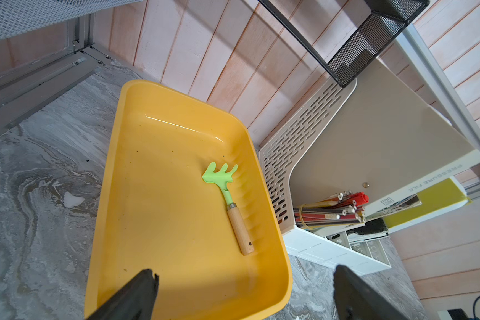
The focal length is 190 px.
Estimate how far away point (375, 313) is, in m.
0.07
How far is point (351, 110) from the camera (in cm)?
31.9
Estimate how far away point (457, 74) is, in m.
0.43
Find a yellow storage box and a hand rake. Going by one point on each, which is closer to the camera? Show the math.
Yellow storage box: pixel (160, 186), depth: about 30.4 cm
Hand rake: pixel (228, 200), depth: about 35.6 cm
Depths: 30.4 < 35.6
Answer: yellow storage box
